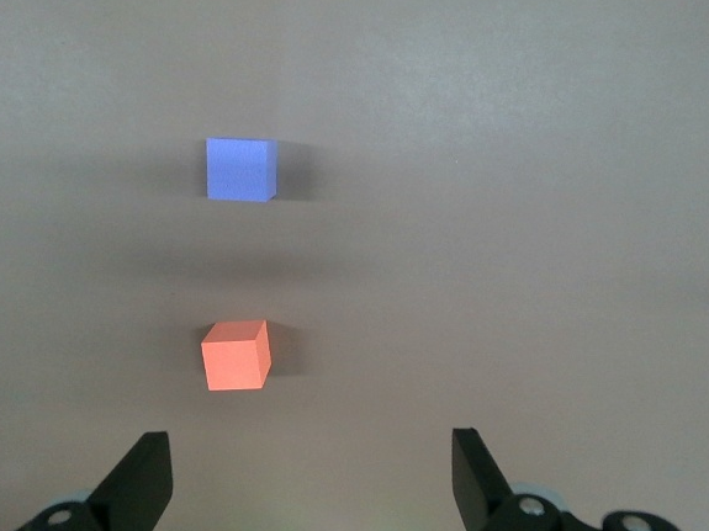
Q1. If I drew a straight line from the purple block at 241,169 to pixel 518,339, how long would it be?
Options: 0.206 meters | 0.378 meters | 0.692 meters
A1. 0.378 meters

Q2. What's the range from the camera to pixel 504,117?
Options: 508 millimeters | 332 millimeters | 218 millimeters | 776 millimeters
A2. 508 millimeters

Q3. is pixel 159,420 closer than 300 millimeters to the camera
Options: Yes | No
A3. No

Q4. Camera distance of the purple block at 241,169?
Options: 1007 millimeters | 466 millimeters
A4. 466 millimeters

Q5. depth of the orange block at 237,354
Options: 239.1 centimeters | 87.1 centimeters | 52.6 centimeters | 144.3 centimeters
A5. 52.6 centimeters

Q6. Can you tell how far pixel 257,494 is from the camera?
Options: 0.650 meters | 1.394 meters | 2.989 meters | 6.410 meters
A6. 0.650 meters

